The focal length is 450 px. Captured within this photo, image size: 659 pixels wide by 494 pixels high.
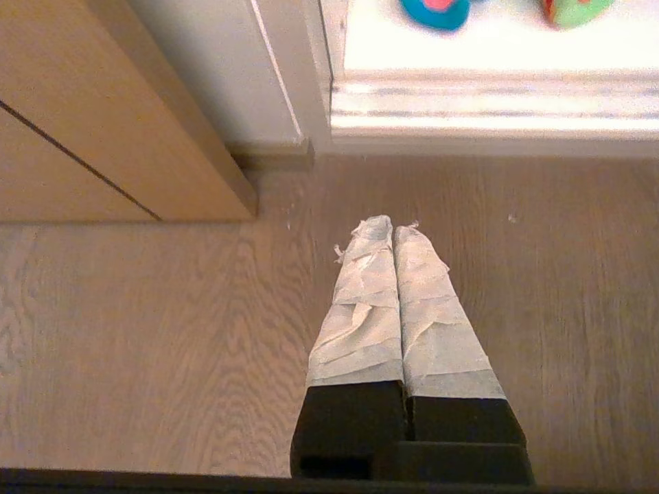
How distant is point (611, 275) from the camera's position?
67.4 cm

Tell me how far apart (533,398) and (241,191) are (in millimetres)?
527

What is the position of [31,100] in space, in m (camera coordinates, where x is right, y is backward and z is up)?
(-0.279, -0.425, 0.137)

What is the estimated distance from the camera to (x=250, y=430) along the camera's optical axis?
26.36 inches

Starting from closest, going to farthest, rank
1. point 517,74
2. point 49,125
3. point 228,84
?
point 49,125
point 228,84
point 517,74

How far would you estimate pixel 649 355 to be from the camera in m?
0.634

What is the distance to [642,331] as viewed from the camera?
2.116ft

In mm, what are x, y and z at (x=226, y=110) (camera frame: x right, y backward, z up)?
(-148, -647, 195)

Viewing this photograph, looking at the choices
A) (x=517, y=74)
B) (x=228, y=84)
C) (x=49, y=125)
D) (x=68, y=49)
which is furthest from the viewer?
(x=517, y=74)

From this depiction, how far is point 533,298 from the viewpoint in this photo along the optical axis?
2.220ft

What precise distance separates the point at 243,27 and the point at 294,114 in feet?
0.613

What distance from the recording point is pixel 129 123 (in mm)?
458

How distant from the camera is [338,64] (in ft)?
2.405

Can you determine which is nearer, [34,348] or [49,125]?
[49,125]

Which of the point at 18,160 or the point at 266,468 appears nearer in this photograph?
the point at 18,160

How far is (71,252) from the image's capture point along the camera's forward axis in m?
0.796

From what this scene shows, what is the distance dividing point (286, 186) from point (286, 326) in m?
0.243

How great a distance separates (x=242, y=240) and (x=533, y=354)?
19.60 inches

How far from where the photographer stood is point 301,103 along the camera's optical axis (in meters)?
0.648

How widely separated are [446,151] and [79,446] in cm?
75.8

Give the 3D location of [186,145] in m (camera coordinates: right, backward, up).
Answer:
(-0.158, -0.500, 0.113)

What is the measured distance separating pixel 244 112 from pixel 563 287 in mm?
552
